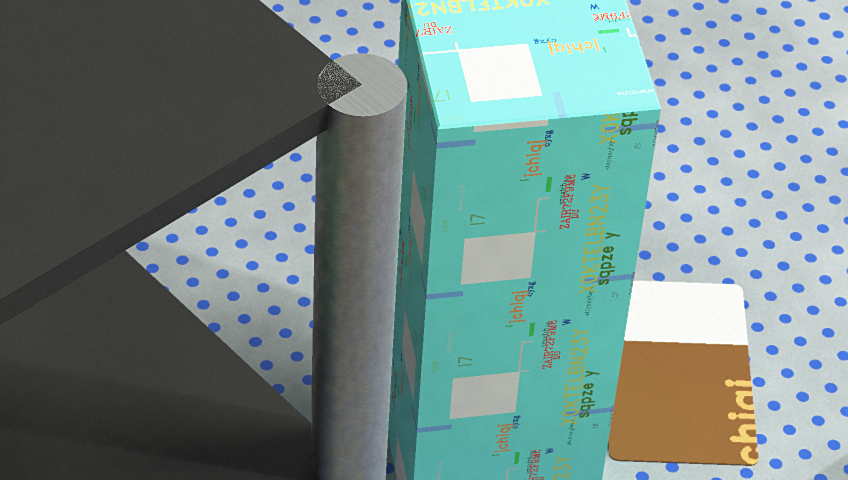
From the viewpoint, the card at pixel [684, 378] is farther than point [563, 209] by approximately 17cm.
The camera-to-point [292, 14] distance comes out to 107cm.
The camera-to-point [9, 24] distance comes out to 62cm.
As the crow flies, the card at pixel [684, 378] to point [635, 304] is 4cm.
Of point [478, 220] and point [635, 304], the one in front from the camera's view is point [478, 220].
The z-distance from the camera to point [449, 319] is 81cm.
